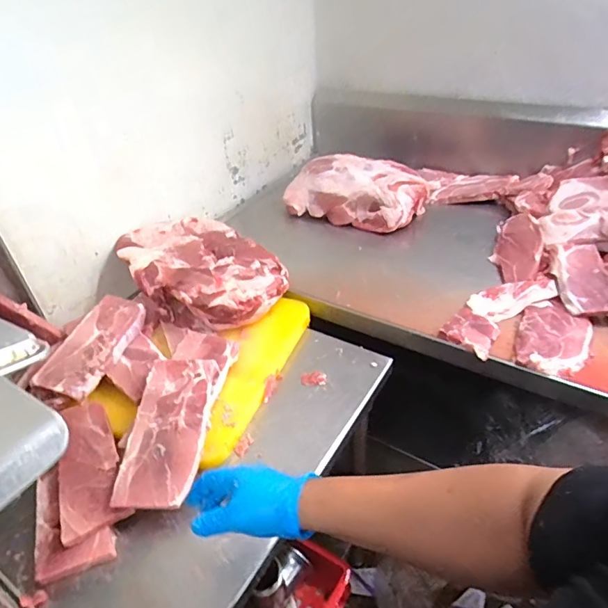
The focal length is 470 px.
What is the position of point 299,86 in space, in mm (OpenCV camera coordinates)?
(-13, -619, 1334)

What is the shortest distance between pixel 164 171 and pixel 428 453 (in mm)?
1028

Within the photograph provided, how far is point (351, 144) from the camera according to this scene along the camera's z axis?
56.10 inches

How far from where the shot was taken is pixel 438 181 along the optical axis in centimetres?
124.4

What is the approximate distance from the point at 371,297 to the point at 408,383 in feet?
1.57

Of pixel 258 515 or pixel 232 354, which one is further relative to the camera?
pixel 232 354

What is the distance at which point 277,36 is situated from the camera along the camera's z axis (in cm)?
120.1

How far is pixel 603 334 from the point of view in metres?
0.81

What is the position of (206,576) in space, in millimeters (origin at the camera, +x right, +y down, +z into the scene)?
(-119, 332, 571)

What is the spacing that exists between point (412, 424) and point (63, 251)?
994 millimetres

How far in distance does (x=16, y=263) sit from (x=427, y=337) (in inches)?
28.47

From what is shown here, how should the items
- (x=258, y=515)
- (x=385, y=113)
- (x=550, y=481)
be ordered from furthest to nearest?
1. (x=385, y=113)
2. (x=258, y=515)
3. (x=550, y=481)

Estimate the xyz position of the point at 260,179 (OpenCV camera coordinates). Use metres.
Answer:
(-0.122, -0.351, 1.318)

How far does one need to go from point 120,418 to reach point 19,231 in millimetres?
383

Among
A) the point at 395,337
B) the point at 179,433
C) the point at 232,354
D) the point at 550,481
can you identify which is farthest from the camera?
the point at 395,337

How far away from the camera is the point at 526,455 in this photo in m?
1.08

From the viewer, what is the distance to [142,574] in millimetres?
589

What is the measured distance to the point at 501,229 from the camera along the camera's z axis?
1028 mm

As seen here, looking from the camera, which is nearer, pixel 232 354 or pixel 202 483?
pixel 202 483

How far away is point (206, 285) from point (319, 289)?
0.25 m

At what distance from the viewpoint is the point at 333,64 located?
4.321ft

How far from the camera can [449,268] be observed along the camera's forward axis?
1002 millimetres
